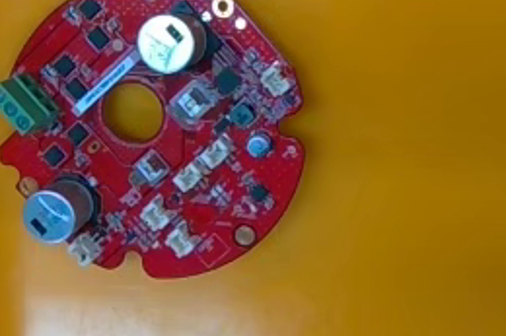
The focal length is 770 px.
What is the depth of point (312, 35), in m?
0.229
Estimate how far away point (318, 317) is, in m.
0.265
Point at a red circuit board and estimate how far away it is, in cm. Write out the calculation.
Pixel: (232, 208)
Edges: (47, 18), (267, 232)
Apparent span = sqrt((267 - 47)^2 + (232 - 18)^2) = 307 px
True span: about 9.1 cm
Distance = focal length * true span / apparent span = 770 * 9.1 / 307 = 22.8 cm
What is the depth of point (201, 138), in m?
0.228
